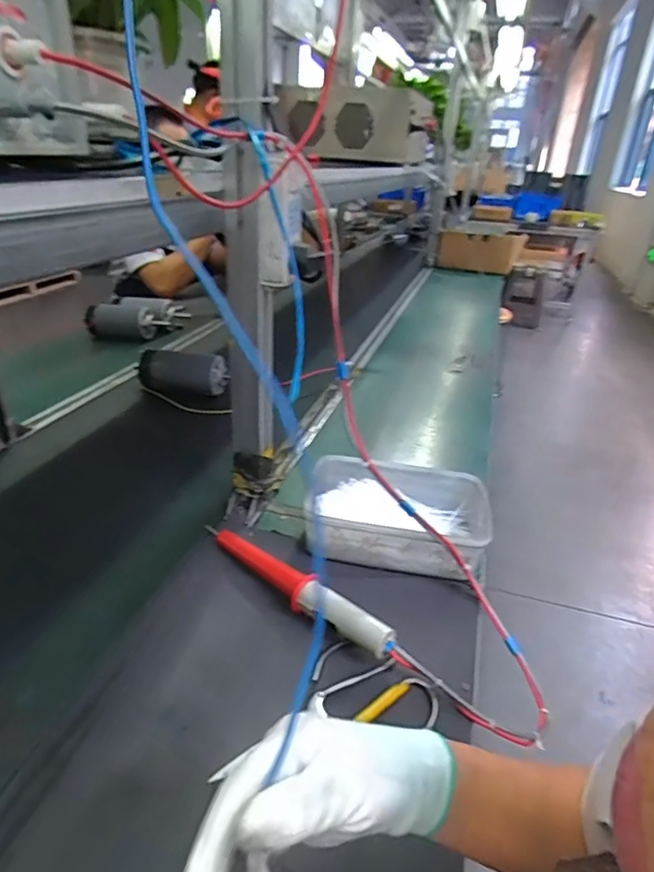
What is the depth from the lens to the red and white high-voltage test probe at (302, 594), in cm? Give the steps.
Edge pixels: (208, 529), (391, 650)
Real size across the line of sight ≈ 24.1 cm
Size in the image = sqrt((391 - 208)^2 + (650 - 529)^2) = 219 px
Focal length ≈ 530 px
Distance = focal length * real size / size in the image = 530 * 24.1 / 219 = 58.3 cm
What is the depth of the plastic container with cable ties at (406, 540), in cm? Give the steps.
Edge pixels: (318, 505), (492, 532)
Real size across the line of sight ≈ 22.5 cm
Size in the image = sqrt((492 - 318)^2 + (532 - 505)^2) = 176 px
Distance = focal length * real size / size in the image = 530 * 22.5 / 176 = 67.8 cm
